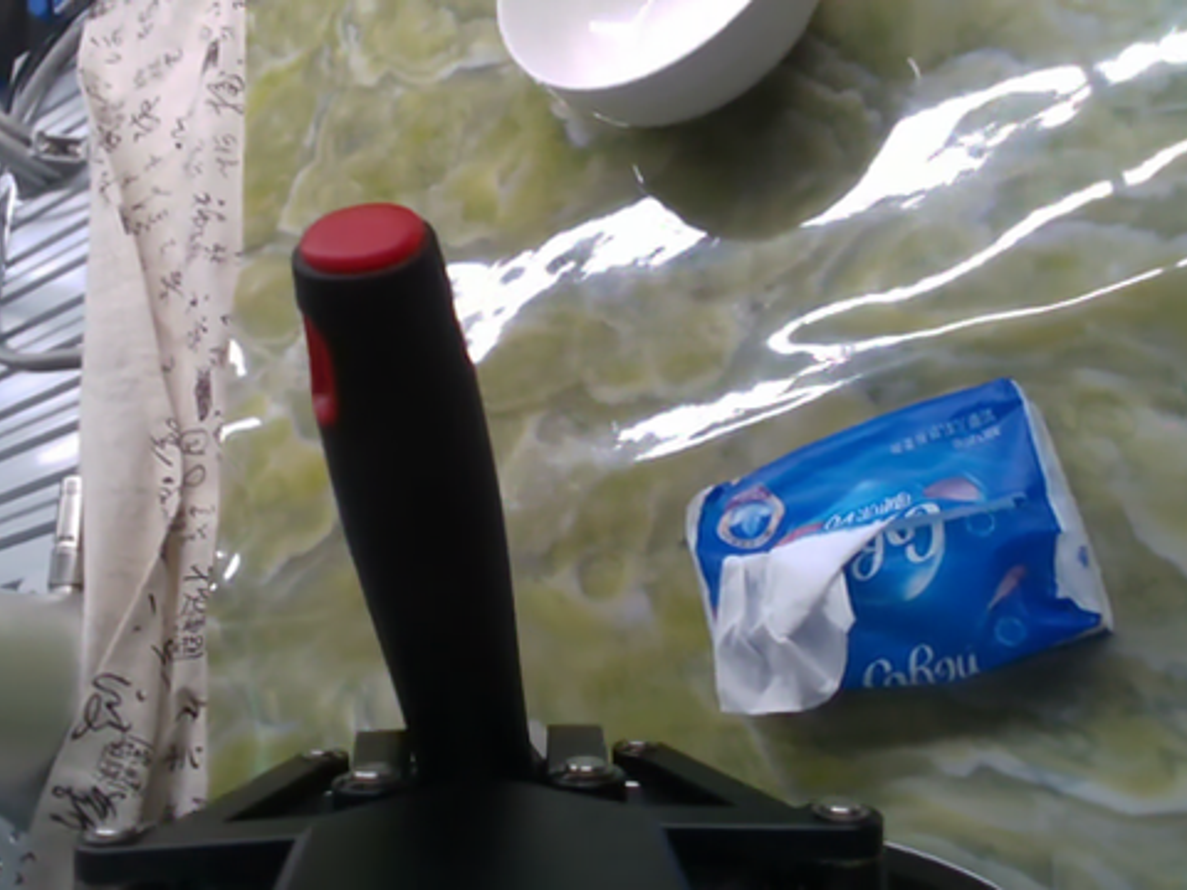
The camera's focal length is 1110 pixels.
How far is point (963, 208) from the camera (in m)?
0.505
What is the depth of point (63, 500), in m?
0.755
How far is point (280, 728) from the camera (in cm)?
64.0
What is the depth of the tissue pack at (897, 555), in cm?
41.4
